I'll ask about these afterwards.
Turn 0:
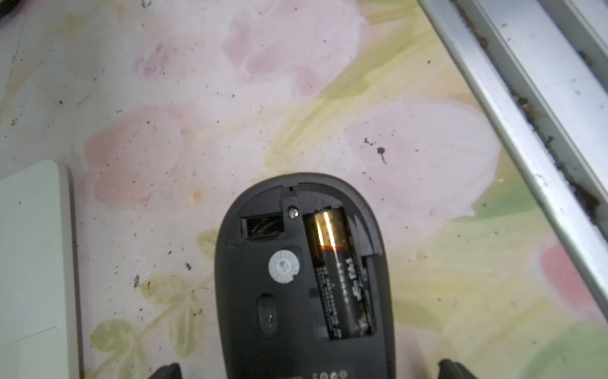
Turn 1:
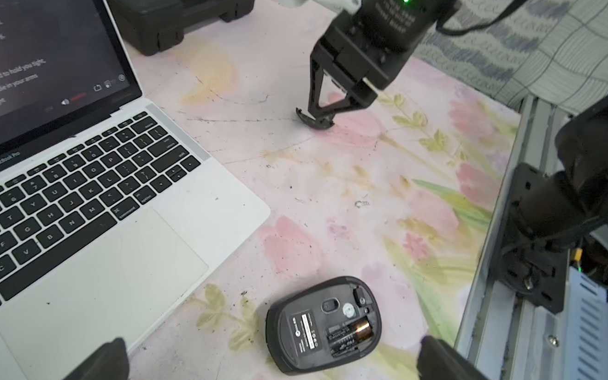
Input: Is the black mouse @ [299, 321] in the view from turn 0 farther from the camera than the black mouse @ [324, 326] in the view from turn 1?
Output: No
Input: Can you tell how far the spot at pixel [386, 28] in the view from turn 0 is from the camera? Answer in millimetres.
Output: 154
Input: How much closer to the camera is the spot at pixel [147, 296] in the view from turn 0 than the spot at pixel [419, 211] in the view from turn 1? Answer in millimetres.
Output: 239
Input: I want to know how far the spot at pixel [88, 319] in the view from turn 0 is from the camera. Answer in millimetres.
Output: 150
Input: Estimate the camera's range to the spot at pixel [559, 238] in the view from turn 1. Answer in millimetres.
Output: 365
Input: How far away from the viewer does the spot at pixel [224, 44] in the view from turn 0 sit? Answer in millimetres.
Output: 177
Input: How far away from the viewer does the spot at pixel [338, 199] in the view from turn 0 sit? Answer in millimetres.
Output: 107
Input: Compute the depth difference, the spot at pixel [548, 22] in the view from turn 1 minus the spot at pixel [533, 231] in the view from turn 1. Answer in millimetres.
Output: 163
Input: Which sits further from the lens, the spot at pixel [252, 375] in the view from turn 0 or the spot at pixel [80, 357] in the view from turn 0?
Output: spot at pixel [80, 357] in the view from turn 0
